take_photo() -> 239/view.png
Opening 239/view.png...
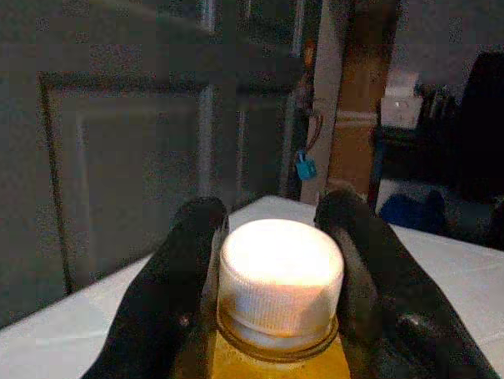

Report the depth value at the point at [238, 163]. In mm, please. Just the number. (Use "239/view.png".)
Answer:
655
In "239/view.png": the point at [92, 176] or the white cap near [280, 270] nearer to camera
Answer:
white cap near [280, 270]
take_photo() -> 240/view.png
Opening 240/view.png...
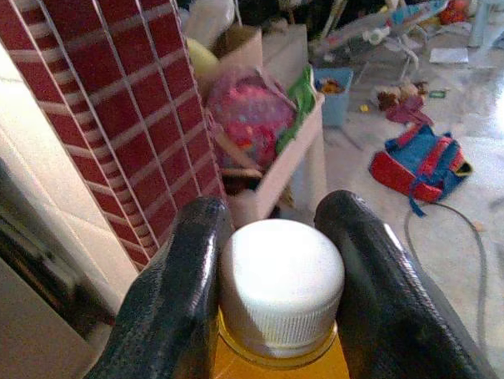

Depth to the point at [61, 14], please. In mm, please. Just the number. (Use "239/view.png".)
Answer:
309
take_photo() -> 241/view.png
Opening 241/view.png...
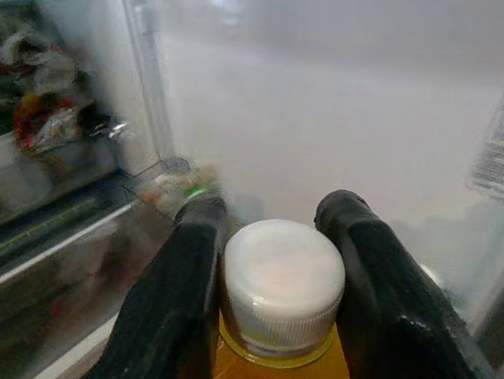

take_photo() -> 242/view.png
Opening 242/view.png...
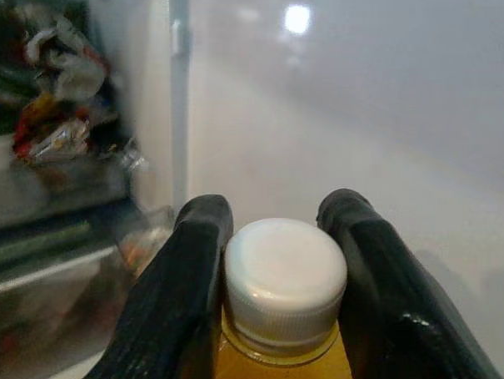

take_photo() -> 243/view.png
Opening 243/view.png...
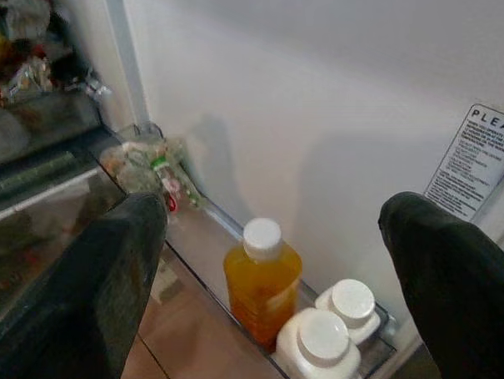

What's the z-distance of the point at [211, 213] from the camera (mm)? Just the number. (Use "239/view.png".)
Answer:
83
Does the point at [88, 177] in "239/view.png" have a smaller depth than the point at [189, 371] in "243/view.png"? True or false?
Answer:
True
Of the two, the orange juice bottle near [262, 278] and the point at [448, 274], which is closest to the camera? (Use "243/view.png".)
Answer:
point at [448, 274]
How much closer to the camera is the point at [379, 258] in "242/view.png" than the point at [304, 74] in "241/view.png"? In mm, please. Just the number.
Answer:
287
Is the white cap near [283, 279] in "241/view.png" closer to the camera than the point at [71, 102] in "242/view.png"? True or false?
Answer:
True
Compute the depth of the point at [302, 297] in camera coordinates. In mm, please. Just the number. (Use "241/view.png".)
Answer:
65
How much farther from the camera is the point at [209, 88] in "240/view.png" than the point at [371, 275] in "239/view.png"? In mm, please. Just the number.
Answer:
687
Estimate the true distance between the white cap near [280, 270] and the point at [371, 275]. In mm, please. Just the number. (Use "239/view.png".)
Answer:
17
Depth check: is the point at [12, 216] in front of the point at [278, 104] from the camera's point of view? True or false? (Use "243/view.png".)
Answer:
False
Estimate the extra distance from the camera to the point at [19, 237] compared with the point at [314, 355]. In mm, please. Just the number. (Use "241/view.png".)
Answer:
549
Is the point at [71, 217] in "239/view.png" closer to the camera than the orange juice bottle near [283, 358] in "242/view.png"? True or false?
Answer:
False
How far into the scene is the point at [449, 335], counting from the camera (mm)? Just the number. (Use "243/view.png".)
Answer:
71
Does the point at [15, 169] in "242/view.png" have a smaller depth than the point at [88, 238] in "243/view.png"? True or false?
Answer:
False
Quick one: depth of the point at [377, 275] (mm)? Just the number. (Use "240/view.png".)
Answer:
63
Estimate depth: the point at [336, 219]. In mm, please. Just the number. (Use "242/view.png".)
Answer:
81
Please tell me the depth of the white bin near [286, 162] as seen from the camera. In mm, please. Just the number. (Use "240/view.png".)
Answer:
777
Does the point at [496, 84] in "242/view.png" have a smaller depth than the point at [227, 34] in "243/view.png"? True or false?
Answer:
True
